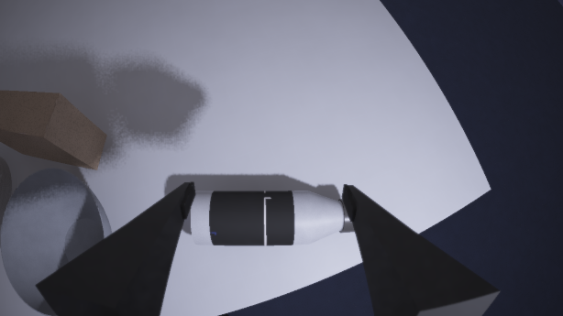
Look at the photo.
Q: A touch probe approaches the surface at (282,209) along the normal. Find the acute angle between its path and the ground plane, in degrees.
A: approx. 79°
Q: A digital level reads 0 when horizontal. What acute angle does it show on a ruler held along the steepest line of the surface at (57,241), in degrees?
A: approx. 53°
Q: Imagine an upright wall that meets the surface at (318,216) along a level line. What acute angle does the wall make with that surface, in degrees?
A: approx. 68°
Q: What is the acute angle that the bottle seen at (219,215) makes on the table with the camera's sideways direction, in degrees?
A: approx. 2°
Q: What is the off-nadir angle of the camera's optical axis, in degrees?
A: approx. 18°
